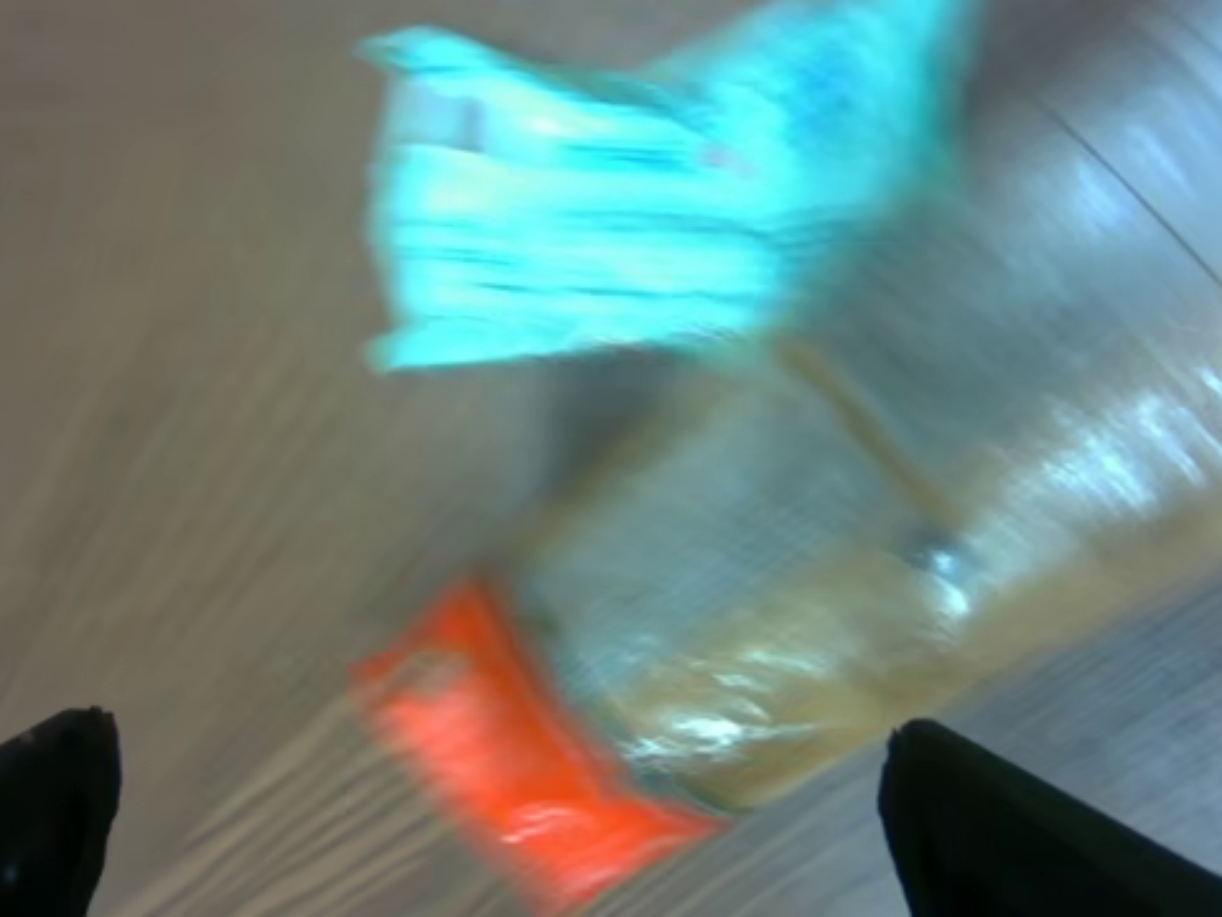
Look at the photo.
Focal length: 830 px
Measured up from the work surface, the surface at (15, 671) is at zero millimetres.
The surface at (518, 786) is forty-two millimetres above the work surface.
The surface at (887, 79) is seventeen millimetres above the work surface.
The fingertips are one hundred twenty-six millimetres off the work surface.
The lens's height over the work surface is two hundred eight millimetres.
